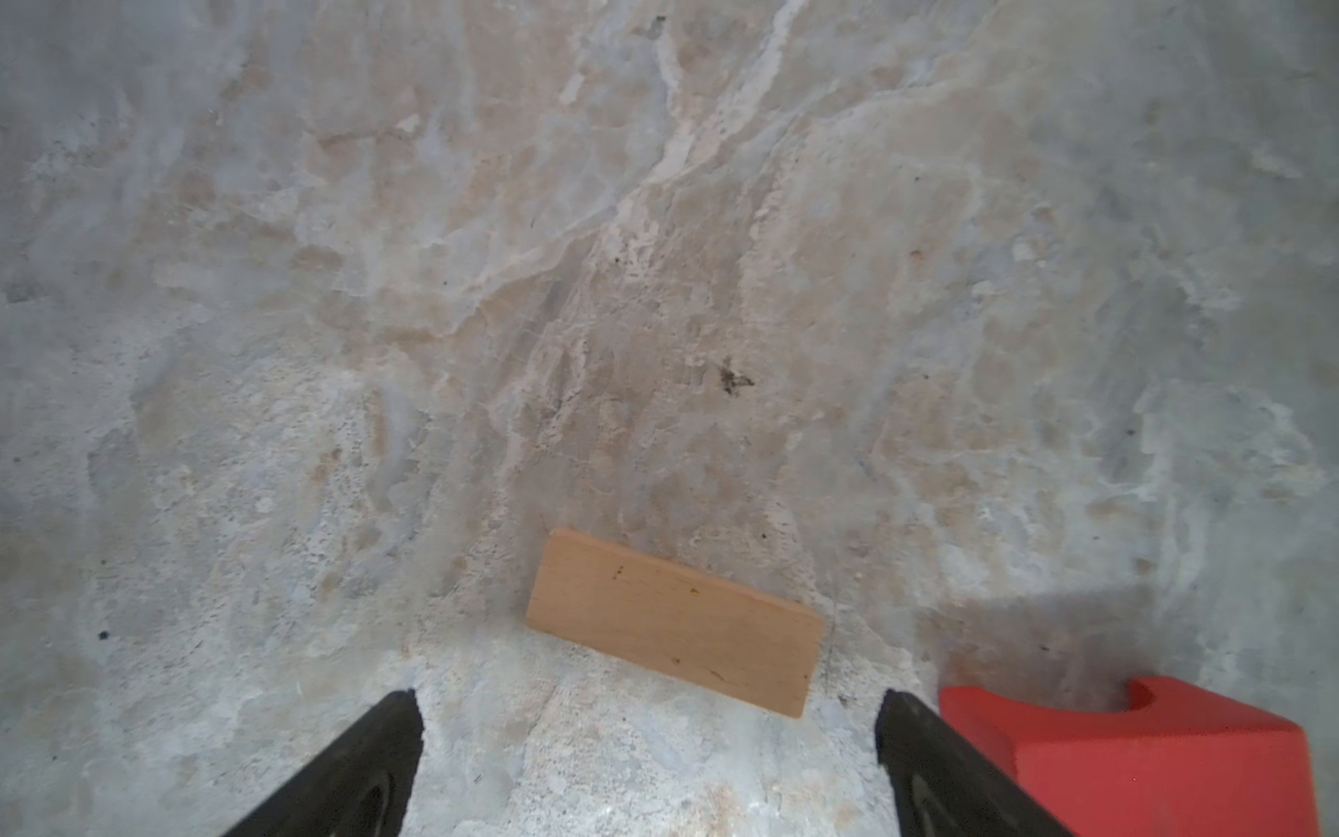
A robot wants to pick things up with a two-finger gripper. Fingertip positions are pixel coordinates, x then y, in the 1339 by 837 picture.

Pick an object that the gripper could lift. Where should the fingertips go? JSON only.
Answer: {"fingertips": [[648, 700], [697, 520]]}

